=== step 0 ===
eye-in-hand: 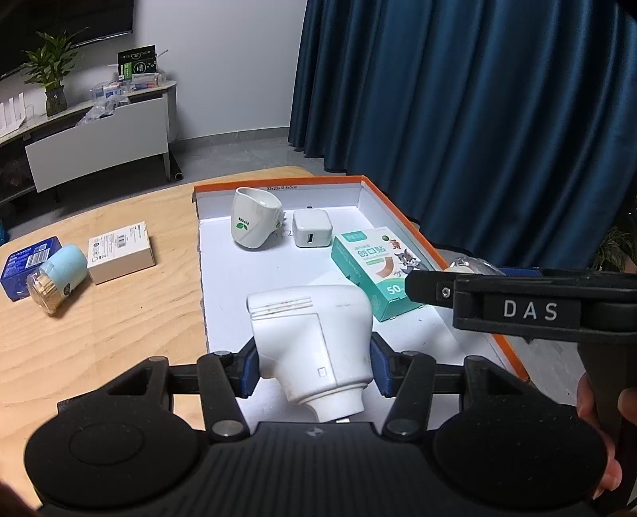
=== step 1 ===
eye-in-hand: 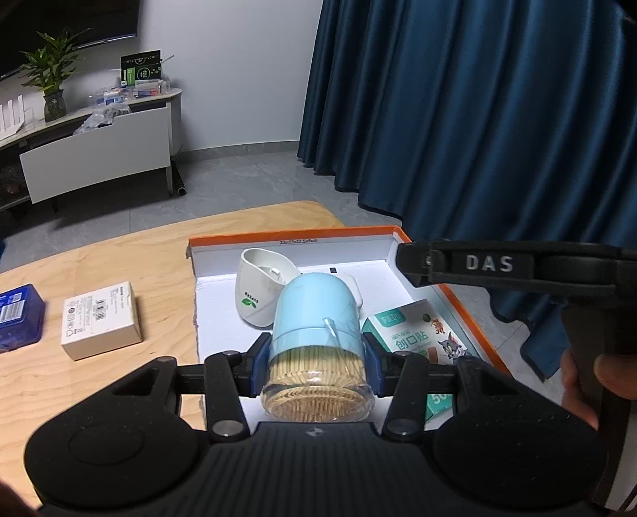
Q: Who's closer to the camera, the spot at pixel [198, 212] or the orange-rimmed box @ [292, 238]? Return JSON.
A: {"result": "orange-rimmed box @ [292, 238]"}
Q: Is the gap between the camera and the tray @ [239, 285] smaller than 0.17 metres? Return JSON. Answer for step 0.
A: {"result": false}
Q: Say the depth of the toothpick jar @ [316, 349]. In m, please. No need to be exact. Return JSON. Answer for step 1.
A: {"result_m": 0.12}
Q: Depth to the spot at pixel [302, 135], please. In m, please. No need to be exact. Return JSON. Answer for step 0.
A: {"result_m": 1.51}
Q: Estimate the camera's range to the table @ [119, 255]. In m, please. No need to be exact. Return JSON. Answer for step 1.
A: {"result_m": 0.30}
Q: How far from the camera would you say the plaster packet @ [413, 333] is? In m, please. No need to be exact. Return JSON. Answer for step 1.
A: {"result_m": 0.23}
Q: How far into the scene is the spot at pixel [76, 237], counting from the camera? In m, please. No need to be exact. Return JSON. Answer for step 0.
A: {"result_m": 0.31}
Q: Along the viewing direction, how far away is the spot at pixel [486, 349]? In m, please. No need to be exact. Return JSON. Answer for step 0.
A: {"result_m": 0.23}
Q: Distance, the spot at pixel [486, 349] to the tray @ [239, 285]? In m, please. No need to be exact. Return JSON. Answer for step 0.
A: {"result_m": 0.24}
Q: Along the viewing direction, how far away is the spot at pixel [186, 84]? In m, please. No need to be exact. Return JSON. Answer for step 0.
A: {"result_m": 1.21}
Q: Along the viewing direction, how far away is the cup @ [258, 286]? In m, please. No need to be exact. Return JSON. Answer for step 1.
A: {"result_m": 0.23}
